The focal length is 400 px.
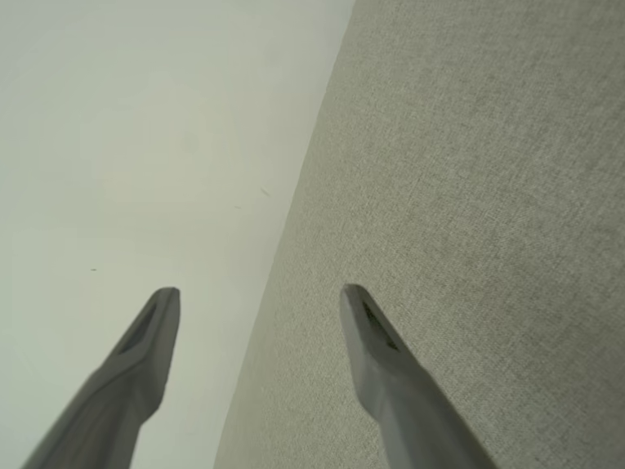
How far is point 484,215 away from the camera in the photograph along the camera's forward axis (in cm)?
17.7

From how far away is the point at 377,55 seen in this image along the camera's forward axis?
0.304m

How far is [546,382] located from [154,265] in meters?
0.619

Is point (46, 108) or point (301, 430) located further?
point (46, 108)

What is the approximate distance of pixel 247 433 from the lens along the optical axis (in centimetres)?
41.7

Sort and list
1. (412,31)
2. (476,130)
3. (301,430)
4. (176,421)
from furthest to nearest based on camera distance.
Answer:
(176,421) → (301,430) → (412,31) → (476,130)

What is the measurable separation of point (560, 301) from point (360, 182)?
0.523 ft

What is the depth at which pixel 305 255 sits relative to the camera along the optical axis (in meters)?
0.354

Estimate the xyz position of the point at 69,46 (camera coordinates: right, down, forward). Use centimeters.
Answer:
(-30.6, -23.8, 50.3)

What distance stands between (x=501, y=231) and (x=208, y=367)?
28.27 inches

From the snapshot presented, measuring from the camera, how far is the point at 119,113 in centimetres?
54.7

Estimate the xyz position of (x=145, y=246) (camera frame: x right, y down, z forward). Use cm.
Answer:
(-27.5, 1.8, 63.5)

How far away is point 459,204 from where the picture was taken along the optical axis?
0.190 meters

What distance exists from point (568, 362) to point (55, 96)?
2.026ft

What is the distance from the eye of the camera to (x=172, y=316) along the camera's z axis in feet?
0.324

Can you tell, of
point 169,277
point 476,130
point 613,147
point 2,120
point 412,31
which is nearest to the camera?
point 613,147

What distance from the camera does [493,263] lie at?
0.552ft

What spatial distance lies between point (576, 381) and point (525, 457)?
3.5 cm

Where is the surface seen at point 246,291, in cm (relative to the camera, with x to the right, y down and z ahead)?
(-12.1, 10.3, 70.9)

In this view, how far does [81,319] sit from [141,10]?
0.498 metres

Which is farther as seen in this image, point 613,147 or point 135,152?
point 135,152

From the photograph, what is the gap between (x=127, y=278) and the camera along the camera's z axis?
2.132 feet
